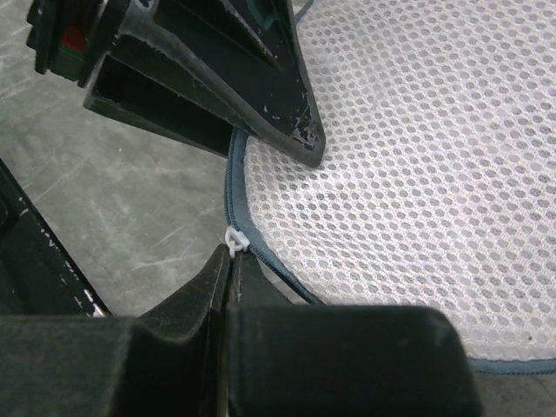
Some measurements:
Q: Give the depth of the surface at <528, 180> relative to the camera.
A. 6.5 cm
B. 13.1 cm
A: B
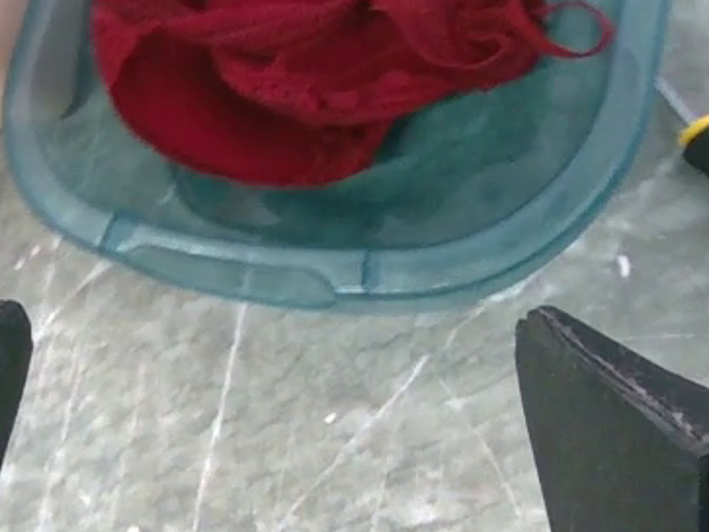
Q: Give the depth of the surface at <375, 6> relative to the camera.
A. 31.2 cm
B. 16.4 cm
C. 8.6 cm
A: A
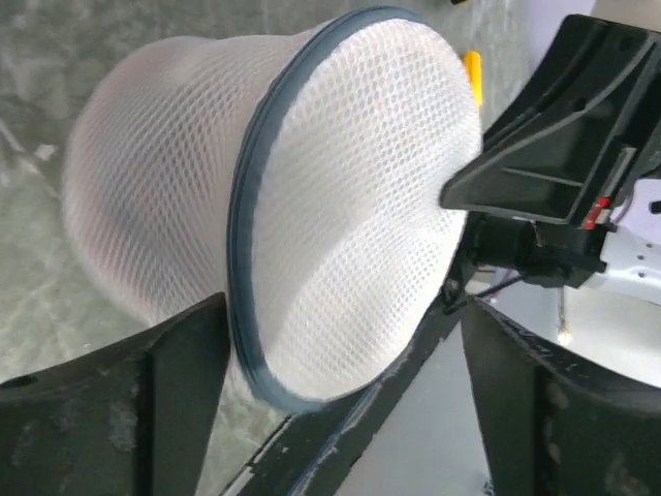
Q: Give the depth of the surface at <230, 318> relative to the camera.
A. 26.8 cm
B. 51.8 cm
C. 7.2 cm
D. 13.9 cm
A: D
